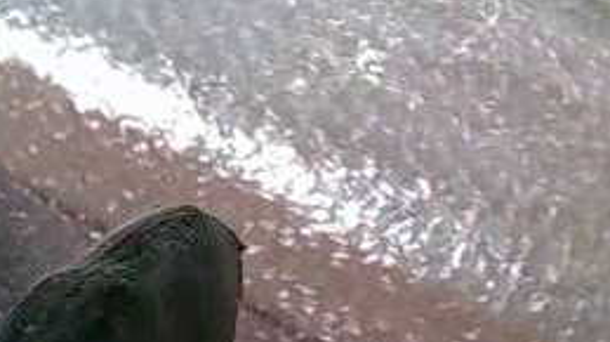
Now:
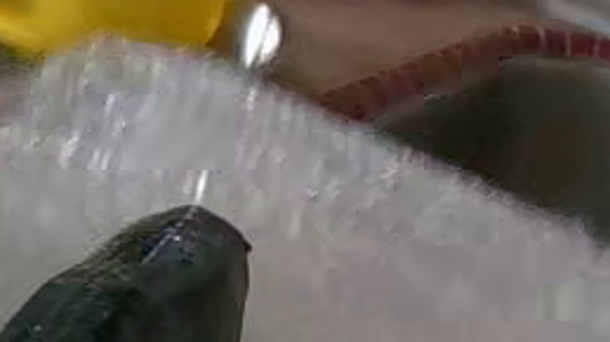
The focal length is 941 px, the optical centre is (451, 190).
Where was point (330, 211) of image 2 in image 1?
out of view
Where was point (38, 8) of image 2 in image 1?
out of view
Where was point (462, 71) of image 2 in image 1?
out of view
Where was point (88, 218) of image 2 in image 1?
out of view
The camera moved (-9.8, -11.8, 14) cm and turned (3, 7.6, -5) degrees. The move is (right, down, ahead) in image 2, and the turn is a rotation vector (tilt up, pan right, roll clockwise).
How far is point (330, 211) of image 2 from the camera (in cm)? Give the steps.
Match in image 1: out of view, so can't triangulate
Depth by eye ~ 27.1 cm
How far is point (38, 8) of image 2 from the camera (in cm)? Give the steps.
Match in image 1: out of view, so can't triangulate
Depth by eye ~ 34.3 cm
